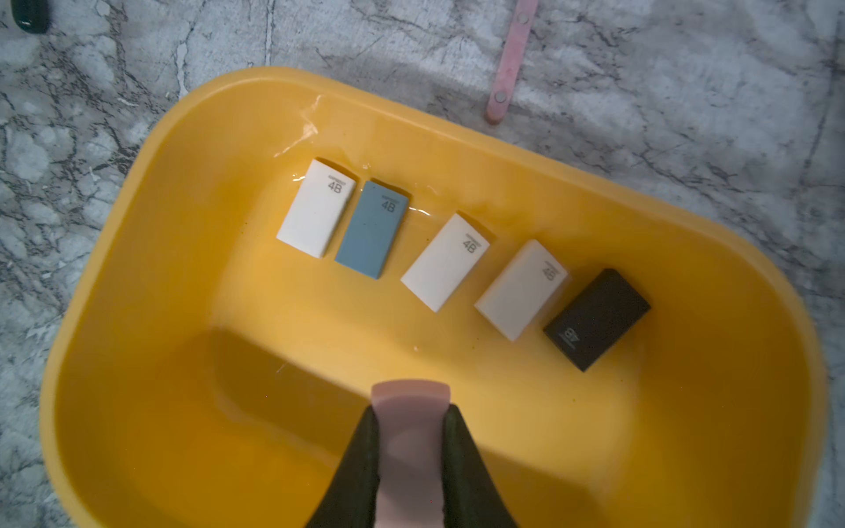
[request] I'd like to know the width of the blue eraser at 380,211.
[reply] about 1.0in
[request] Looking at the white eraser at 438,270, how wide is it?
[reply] about 1.0in
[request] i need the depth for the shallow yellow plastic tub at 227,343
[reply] about 6.5in
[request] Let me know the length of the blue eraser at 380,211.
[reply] about 1.7in
